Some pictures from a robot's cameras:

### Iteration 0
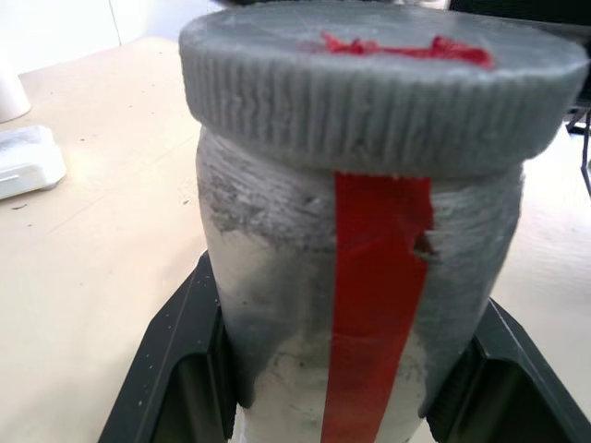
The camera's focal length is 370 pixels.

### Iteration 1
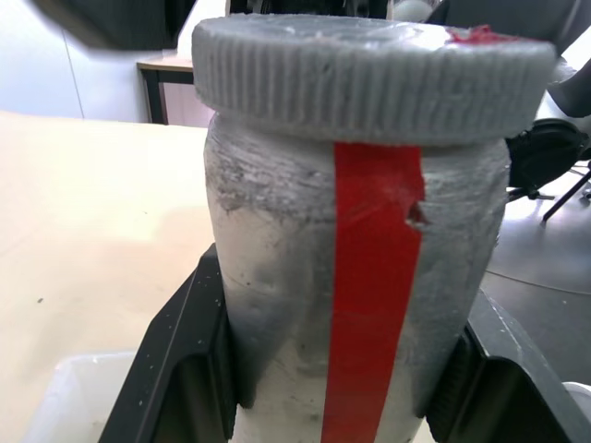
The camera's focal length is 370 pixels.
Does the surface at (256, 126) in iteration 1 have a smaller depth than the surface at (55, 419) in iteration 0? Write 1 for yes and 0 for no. 1
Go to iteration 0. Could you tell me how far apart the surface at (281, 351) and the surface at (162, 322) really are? Approx. 2.2 cm.
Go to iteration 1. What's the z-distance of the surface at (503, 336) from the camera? Approx. 6.1 cm.
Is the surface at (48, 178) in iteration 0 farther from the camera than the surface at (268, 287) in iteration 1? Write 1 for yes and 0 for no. 1
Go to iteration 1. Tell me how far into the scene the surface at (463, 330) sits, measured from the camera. Approx. 6.3 cm.
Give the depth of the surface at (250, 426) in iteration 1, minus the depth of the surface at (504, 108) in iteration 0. 2.9 cm.
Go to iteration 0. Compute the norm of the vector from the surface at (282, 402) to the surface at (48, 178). Approx. 32.9 cm.
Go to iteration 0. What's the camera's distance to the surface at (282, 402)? Approx. 6.2 cm.
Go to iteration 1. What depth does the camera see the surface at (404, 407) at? Approx. 6.5 cm.
